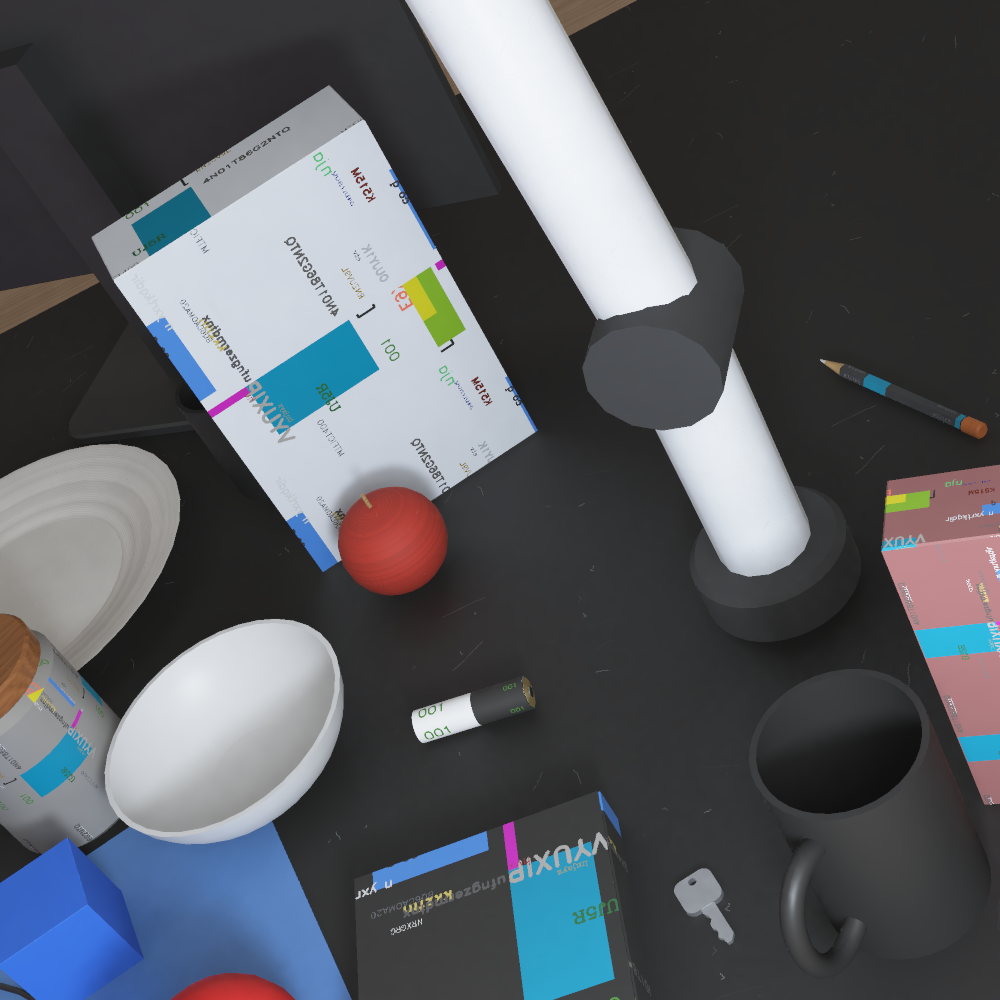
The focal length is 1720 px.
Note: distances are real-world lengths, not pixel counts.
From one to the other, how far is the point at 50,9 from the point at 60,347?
0.386 meters

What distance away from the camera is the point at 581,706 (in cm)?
90.3

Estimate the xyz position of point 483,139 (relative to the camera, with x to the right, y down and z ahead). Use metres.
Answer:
(-0.013, -0.287, 1.373)

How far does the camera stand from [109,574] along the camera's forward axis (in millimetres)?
1161

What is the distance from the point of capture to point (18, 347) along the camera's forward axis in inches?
57.40

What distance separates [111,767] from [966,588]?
0.505m

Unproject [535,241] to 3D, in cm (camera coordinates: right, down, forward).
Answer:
(2.5, -18.5, 123.6)

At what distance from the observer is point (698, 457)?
814 mm

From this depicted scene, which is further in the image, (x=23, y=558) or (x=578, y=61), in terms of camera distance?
(x=23, y=558)

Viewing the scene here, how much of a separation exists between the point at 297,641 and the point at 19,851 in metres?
0.210

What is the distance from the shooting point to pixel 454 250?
4.179ft

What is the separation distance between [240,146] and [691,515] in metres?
0.329

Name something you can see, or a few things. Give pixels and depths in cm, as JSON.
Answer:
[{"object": "pencil", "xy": [910, 399], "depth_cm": 94.9}, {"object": "bowl", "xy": [227, 734], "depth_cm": 99.5}]

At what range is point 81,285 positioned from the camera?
2.892m

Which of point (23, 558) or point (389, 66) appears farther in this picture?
point (23, 558)

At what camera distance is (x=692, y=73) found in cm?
130.9

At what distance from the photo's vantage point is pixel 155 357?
50.57 inches

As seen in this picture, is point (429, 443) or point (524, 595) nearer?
point (524, 595)
